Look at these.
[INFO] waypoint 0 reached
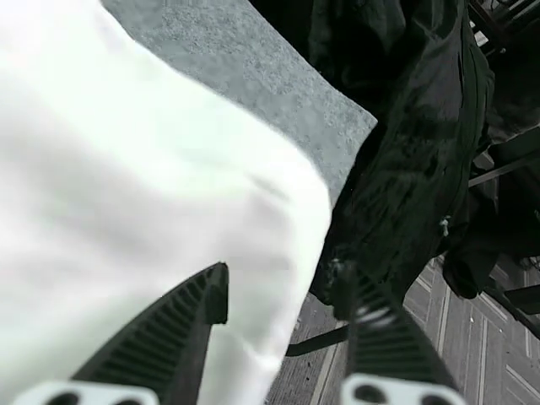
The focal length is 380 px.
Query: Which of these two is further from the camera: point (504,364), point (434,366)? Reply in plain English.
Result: The farther one is point (504,364).
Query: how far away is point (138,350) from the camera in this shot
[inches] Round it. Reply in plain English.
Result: 3 inches, roughly.
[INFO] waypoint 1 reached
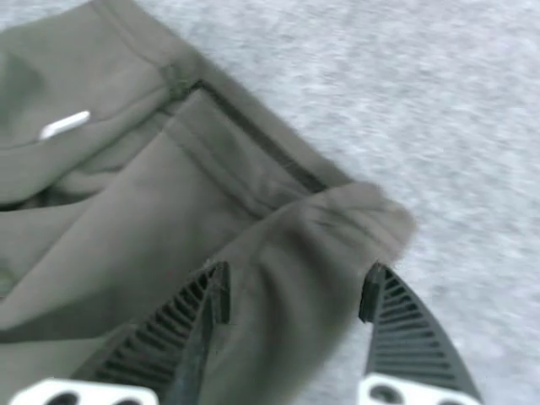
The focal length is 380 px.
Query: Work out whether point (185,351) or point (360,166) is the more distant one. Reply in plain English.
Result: Farther: point (360,166)
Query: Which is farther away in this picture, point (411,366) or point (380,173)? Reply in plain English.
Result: It's point (380,173).
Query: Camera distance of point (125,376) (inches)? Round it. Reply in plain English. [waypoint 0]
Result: 3 inches.
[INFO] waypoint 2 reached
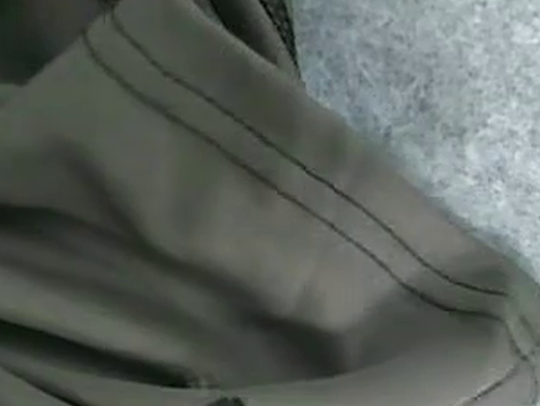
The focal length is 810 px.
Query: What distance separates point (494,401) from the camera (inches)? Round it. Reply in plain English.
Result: The depth is 7 inches.
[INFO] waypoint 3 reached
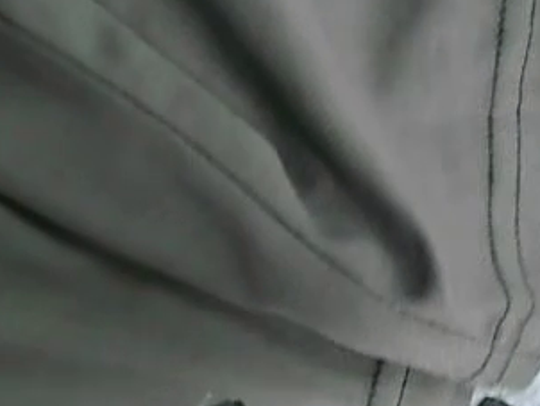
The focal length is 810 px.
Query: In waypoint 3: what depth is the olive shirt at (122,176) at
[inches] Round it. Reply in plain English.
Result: About 7 inches from the camera.
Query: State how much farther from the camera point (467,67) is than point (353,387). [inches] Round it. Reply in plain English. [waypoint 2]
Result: Point (467,67) is farther by 1 inch.
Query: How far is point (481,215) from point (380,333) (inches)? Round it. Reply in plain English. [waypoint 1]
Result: I'd say 5 inches.
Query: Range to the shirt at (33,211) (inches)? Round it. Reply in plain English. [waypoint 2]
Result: Maybe 7 inches.
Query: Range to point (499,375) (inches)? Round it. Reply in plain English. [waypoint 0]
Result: Around 48 inches.
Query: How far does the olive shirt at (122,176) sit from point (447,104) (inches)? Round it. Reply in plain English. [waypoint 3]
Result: They're about 3 inches apart.
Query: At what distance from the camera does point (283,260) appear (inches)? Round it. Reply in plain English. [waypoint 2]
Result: It's about 7 inches away.
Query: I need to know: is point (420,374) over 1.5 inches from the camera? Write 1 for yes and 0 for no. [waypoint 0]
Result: 1
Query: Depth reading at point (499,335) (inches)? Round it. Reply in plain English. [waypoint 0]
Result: Somewhere near 50 inches.
